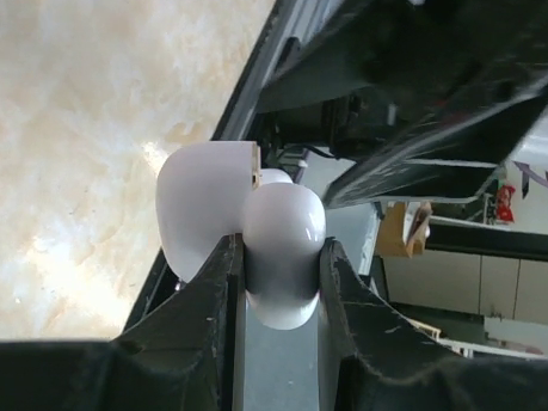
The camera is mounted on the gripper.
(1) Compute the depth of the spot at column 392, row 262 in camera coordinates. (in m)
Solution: 4.916 m.
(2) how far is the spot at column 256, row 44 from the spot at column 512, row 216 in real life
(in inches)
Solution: 208.7 in.
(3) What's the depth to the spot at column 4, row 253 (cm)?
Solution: 27.5 cm.
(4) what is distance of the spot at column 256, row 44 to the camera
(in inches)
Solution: 20.6 in.
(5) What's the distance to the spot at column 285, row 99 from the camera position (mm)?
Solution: 245 mm.
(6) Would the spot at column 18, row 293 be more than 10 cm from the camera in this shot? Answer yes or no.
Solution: Yes.
